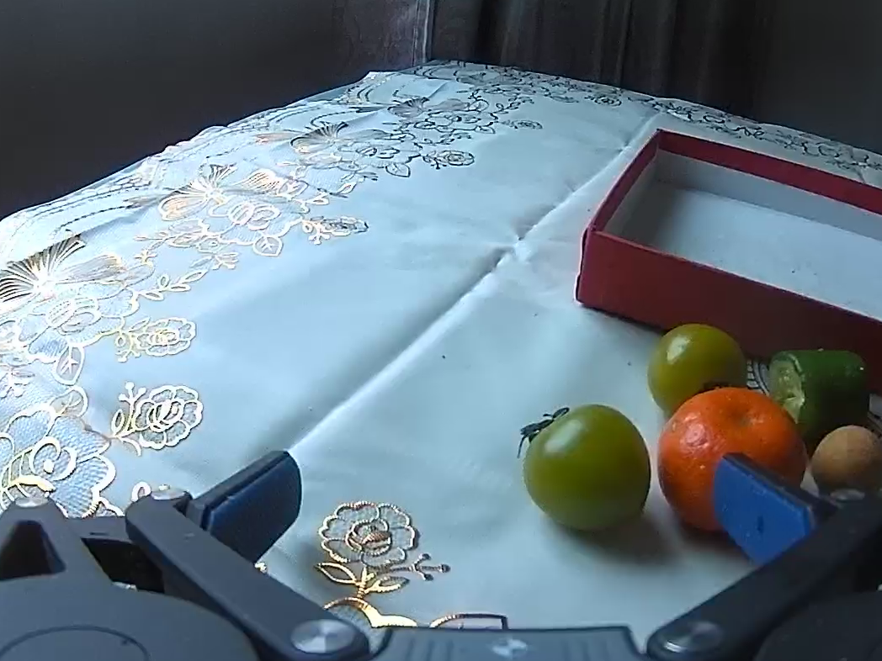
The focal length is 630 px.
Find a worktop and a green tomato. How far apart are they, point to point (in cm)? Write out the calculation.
Worktop: at (391, 309), depth ≈ 25.3 cm
Green tomato: at (587, 465), depth ≈ 15.7 cm
Difference across the image ≈ 7.8 cm
Depth difference = 25.3 - 15.7 = 9.6 cm
Straight-line distance = √(difference across the image² + depth difference²) = √(7.8² + 9.6²) = 12.4 cm
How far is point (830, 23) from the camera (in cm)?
108.1
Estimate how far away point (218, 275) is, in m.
0.26
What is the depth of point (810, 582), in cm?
6.9
